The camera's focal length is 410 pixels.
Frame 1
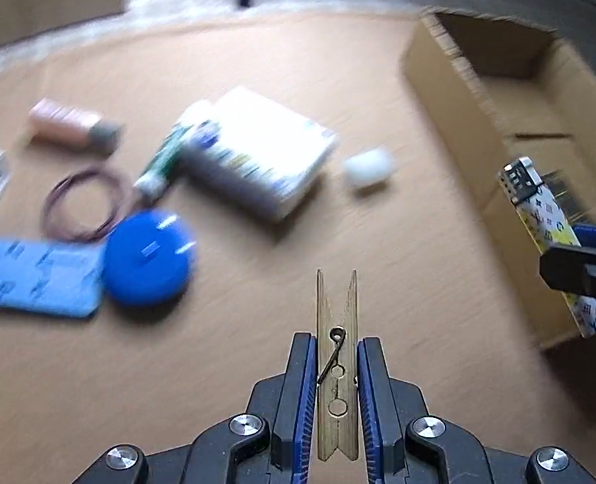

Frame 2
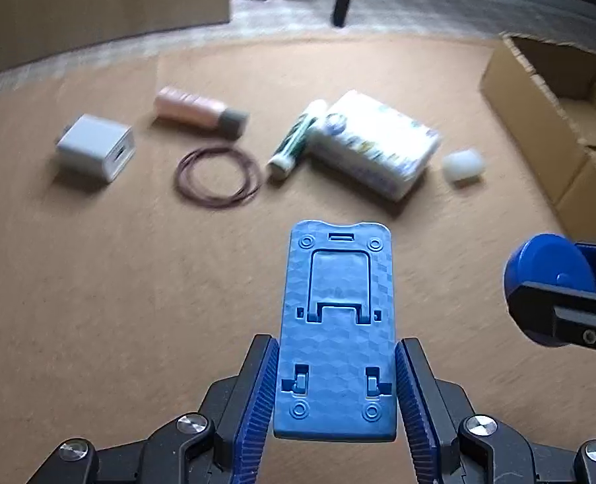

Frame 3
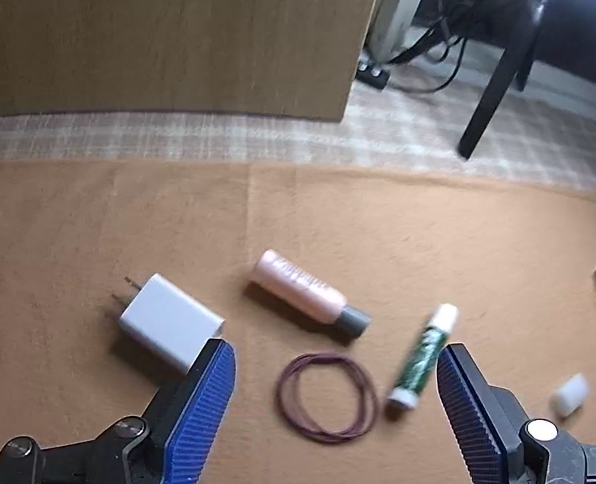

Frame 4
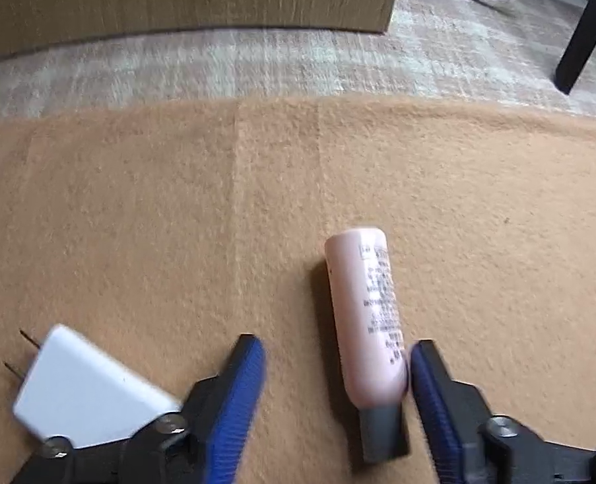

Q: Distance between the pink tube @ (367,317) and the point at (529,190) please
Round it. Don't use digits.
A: four inches
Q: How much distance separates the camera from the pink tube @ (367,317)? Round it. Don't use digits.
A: five inches
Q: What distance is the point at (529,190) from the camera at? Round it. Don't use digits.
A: six inches
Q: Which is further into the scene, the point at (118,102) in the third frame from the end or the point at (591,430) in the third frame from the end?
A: the point at (118,102) in the third frame from the end
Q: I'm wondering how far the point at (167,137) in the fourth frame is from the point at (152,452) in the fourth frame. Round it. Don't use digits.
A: five inches
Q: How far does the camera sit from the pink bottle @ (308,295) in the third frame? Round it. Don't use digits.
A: nine inches
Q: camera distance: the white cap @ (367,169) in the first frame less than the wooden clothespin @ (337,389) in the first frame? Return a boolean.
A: false
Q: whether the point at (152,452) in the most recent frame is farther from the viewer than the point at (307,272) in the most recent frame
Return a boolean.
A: false
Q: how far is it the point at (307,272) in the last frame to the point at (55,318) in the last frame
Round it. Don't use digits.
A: four inches
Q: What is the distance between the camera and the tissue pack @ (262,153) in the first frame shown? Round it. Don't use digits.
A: nine inches
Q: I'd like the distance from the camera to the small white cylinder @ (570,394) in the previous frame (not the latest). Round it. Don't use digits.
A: nine inches
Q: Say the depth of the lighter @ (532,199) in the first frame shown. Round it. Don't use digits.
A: six inches
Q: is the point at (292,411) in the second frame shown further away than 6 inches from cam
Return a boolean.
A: false
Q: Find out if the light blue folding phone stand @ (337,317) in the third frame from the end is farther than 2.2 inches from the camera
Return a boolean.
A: true
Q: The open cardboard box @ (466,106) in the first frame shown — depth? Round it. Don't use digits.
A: nine inches
